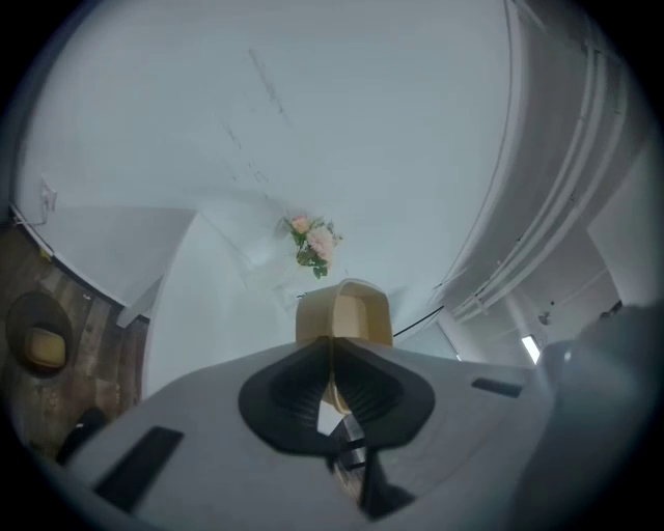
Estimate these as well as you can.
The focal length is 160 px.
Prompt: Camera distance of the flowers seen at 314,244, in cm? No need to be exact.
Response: 42 centimetres

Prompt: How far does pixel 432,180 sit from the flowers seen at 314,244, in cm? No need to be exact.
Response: 60 centimetres

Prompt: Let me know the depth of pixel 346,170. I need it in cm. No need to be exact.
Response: 43 centimetres

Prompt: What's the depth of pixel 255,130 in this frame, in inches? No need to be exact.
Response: 11 inches

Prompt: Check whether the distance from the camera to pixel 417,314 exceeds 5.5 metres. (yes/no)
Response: No

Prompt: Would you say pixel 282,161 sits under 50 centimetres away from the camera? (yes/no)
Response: Yes

